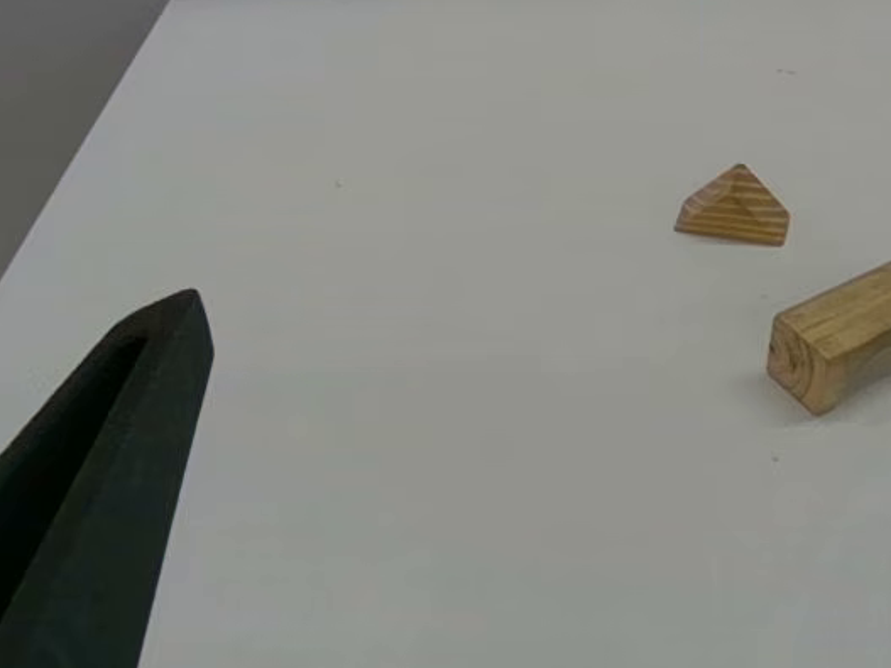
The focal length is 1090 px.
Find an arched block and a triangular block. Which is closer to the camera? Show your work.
Arched block: at (856, 335), depth ≈ 38.6 cm
Triangular block: at (736, 205), depth ≈ 48.0 cm
Compare the depths: 38.6 < 48.0
Closer to the camera: arched block
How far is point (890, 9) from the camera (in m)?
0.636
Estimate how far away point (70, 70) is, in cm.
75.2
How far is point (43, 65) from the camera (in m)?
0.747
